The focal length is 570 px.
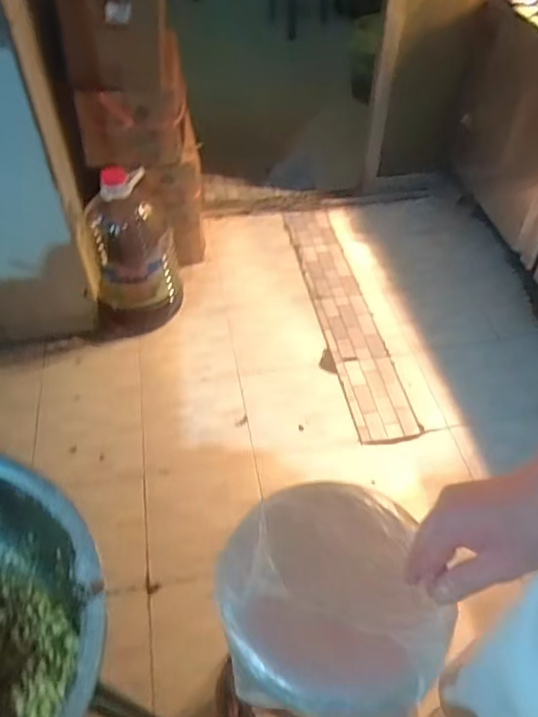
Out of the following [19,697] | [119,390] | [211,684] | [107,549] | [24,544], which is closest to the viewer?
[19,697]

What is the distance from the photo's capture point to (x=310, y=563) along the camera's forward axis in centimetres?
74.3

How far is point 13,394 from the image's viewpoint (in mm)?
1539

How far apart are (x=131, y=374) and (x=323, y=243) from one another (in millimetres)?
862

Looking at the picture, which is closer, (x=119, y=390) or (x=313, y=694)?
(x=313, y=694)

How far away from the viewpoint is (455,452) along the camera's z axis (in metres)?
1.547

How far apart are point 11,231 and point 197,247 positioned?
573 millimetres

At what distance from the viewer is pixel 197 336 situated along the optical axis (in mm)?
1735

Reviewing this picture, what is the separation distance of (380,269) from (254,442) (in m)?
0.819

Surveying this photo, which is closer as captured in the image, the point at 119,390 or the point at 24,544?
the point at 24,544

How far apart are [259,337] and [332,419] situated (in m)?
0.376

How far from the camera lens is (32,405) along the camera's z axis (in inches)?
60.42

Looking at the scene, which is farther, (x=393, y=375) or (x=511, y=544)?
(x=393, y=375)

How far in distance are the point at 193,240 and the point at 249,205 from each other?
395 millimetres

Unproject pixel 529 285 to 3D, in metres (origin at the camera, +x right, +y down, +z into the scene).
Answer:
(0.834, -0.233, 1.815)

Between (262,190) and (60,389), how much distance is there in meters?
1.100

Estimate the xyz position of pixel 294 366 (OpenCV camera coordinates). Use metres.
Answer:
(0.077, 0.023, 1.712)

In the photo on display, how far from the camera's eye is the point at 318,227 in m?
2.098

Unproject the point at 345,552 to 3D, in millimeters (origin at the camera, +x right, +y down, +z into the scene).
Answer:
(102, 259, 755)

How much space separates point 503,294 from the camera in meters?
1.920

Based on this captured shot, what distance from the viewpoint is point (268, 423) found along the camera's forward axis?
1580mm

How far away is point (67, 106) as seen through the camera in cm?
138.5

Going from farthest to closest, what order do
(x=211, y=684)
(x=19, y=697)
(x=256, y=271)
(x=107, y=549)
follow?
(x=256, y=271)
(x=107, y=549)
(x=211, y=684)
(x=19, y=697)
